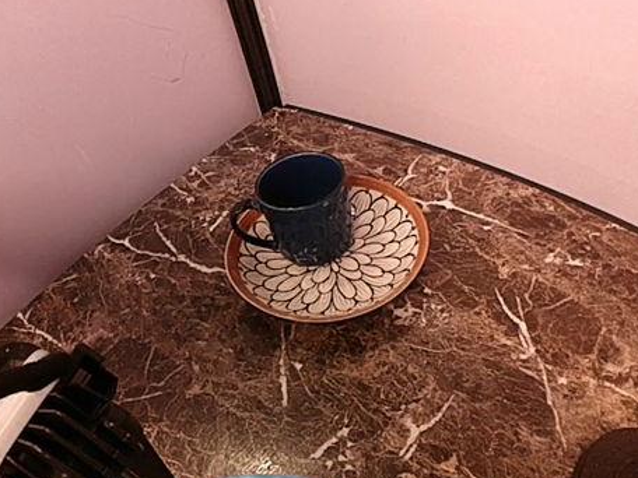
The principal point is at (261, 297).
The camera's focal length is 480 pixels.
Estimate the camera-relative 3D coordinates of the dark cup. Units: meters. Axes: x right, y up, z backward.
[0.039, 0.110, -0.486]
